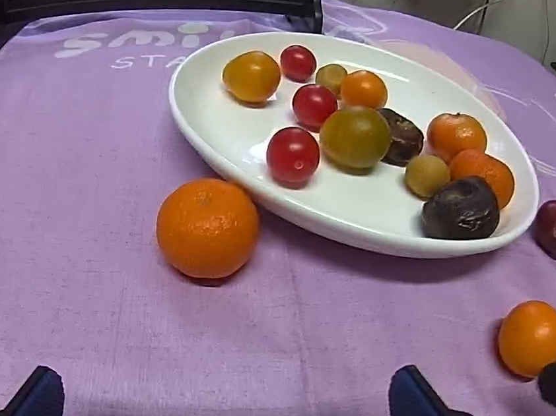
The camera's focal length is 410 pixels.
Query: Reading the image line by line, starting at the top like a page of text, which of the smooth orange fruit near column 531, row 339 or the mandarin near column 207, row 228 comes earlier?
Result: The mandarin
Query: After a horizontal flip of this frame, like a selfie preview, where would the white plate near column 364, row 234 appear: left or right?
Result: Left
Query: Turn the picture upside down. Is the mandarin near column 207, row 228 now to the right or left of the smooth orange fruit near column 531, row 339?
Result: Right
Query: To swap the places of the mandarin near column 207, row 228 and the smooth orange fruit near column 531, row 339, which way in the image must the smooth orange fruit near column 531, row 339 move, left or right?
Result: Left
